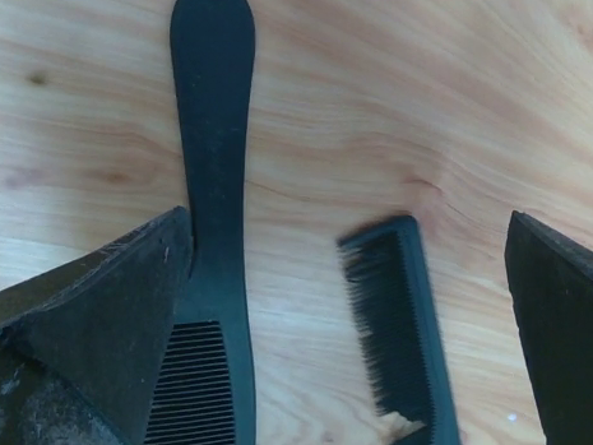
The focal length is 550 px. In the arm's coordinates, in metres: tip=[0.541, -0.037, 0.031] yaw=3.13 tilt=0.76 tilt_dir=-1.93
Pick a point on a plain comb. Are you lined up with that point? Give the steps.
Plain comb: at (383, 263)
Spot straight below the gripper: (328, 208)
Error right in the image: about 0.018 m
Error up in the image: about -0.020 m
Image right, in the arm's axes = (cos(yaw), sin(yaw)) = (cos(3.13), sin(3.13)) = (-1.000, 0.012)
Image up, in the arm's axes = (-sin(yaw), cos(yaw)) = (-0.012, -1.000)
Move = error right * image right + error up * image up = 0.018 * (-1.000, 0.012) + (-0.020) * (-0.012, -1.000) = (-0.018, 0.020) m
Goal = tip + move = (0.541, -0.037) + (-0.018, 0.020) = (0.523, -0.017) m
Length of the move = sqrt((-0.018)^2 + 0.020^2) = 0.027 m
Lined up (within 0.02 m)? 0.027 >= 0.02, so no
